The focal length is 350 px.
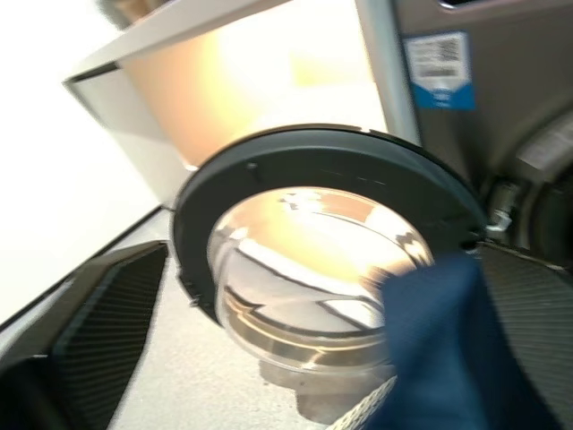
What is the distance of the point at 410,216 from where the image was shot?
0.375 m

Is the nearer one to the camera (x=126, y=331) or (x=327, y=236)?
(x=126, y=331)

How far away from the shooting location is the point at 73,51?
1365 mm

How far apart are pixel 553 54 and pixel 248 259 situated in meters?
0.334

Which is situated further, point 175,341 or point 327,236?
point 175,341

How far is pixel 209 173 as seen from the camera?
0.367 meters

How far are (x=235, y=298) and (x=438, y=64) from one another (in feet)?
1.105

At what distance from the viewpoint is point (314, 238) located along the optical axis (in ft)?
1.277

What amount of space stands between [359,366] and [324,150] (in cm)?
24.9

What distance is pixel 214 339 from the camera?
3.325ft

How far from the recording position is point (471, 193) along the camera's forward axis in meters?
0.370

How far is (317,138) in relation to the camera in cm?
33.1

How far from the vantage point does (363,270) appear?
0.388 metres

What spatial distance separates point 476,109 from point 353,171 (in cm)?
12.9

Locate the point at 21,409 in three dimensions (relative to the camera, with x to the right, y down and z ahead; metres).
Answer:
(-0.045, 0.033, 0.060)

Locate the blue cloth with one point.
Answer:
[456,359]

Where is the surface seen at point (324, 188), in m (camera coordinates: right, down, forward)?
(0.041, -0.030, 0.357)

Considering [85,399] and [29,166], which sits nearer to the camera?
[85,399]
